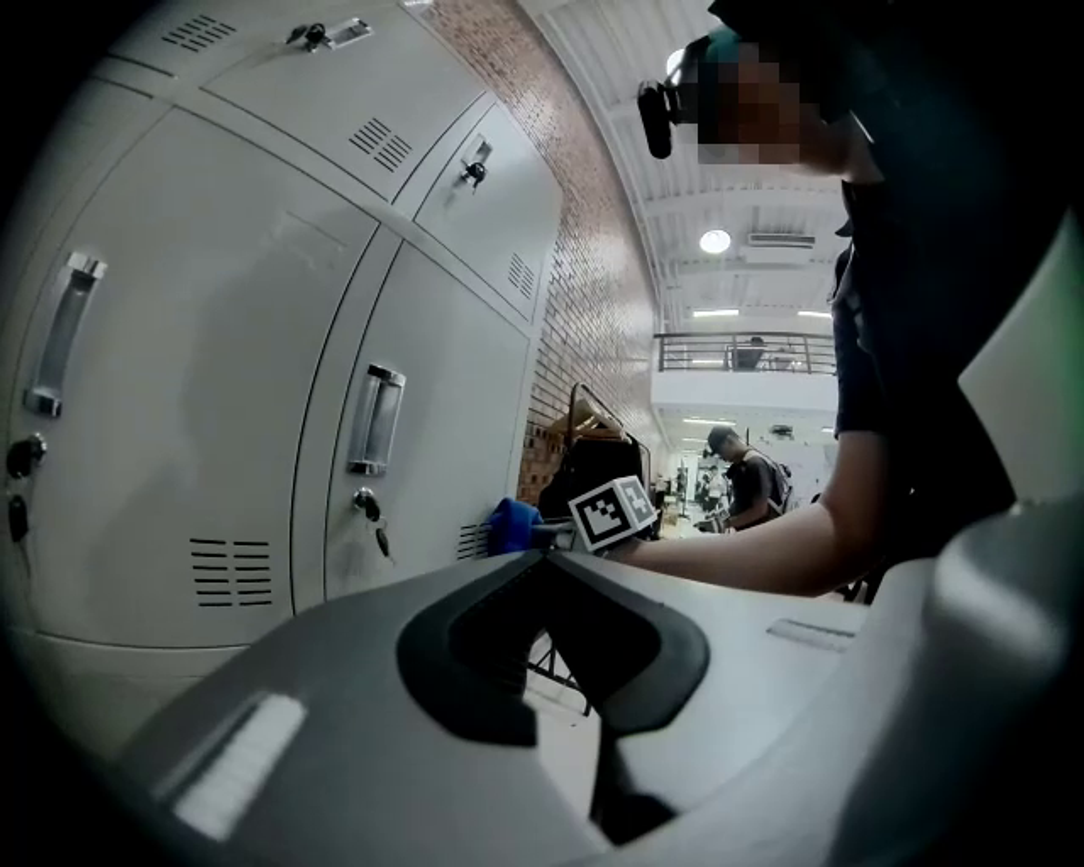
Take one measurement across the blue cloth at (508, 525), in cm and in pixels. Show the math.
Real size ≈ 6.5 cm
Edge pixels: (490, 527), (536, 524)
Apparent size = sqrt((536 - 490)^2 + (527 - 524)^2) = 46 px
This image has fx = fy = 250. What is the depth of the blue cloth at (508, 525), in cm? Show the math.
Distance from the camera = focal length * real size / apparent size = 250 * 6.5 / 46 = 35.3 cm
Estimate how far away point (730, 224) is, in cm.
304.8
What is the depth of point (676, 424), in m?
4.394
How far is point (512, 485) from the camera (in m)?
0.423
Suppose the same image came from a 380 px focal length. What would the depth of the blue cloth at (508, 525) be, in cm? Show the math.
Distance from the camera = focal length * real size / apparent size = 380 * 6.5 / 46 = 53.7 cm
